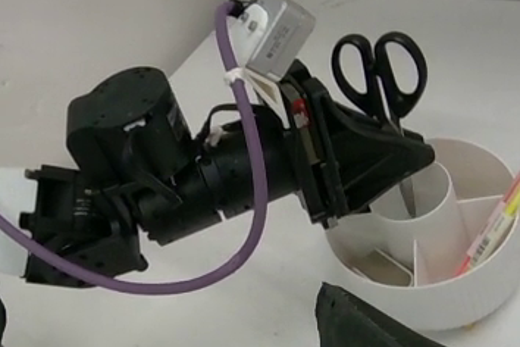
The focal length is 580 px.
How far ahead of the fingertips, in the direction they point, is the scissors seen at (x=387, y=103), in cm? About 22.9 centimetres.
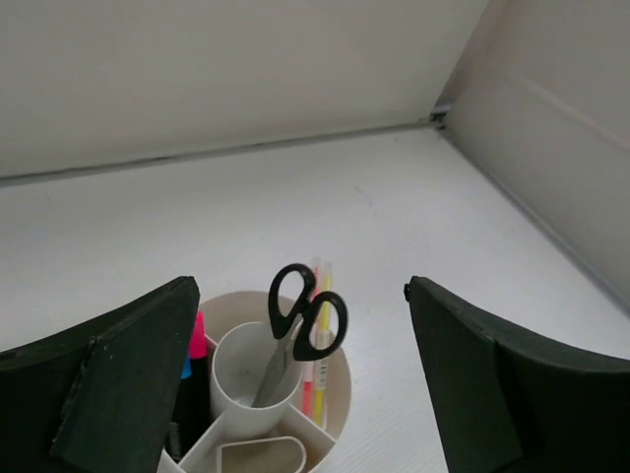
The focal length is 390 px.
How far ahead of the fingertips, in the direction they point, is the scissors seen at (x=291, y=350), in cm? About 3.2 centimetres.
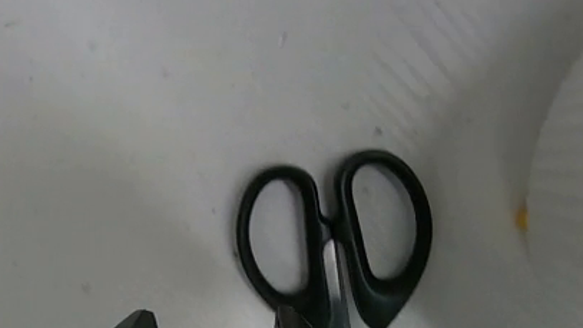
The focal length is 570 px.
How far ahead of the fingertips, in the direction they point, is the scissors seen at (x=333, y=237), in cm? About 4.3 centimetres.
